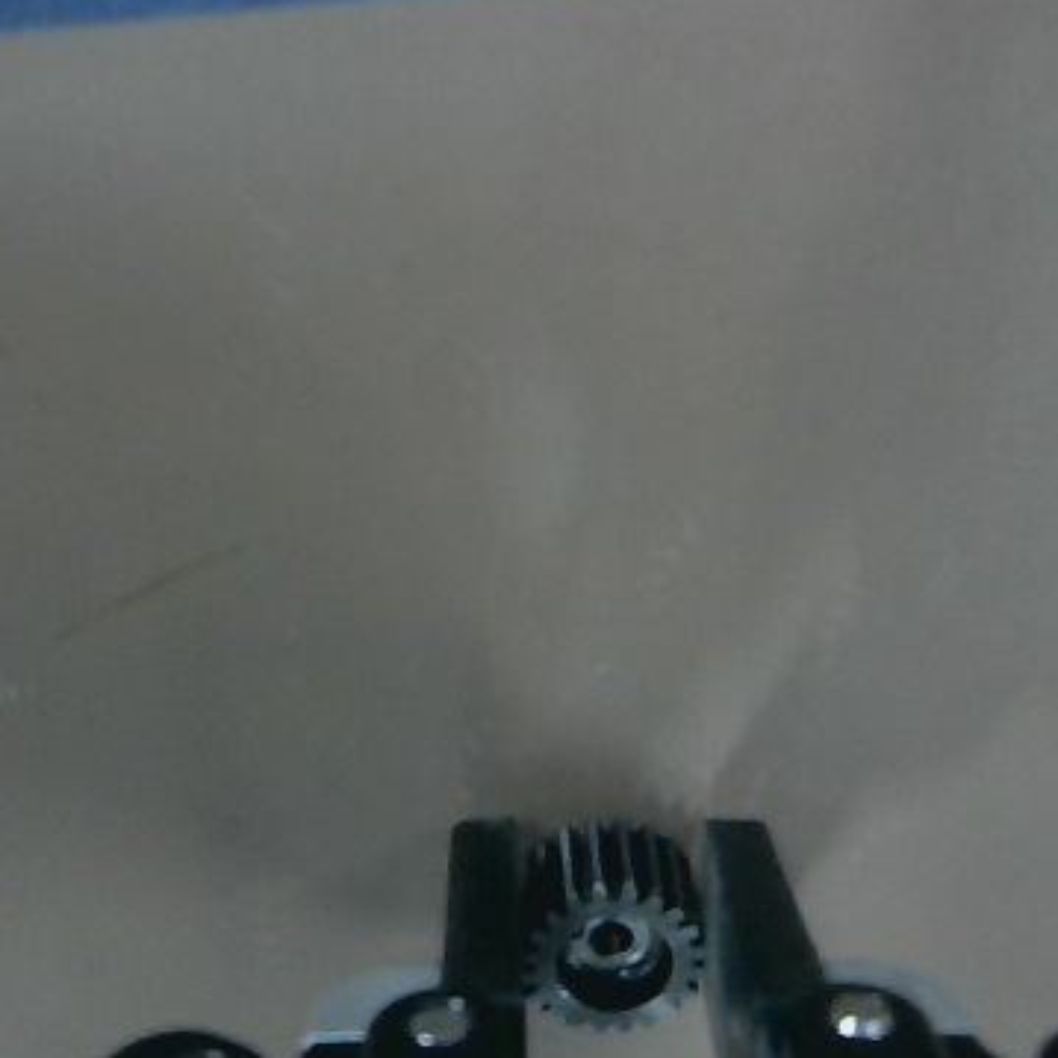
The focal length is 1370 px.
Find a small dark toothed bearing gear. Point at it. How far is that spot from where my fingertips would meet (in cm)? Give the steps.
Where the fingertips would meet: pixel (608, 905), depth ~ 16.0 cm
Small dark toothed bearing gear: pixel (617, 956), depth ~ 12.6 cm
Ahead = object depth - fingertip depth = 12.6 - 16.0 = -3.4 cm
Right of the fingertips ~ -0.2 cm
Down from the fingertips ~ -0.8 cm
Total distance = sqrt(ahead**2 + right**2 + down**2) = sqrt((-3.4)**2 + (-0.2)**2 + (-0.8)**2) = 3.5 cm
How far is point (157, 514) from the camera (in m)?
0.14
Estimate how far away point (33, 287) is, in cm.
13.3
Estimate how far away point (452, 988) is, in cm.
11.7
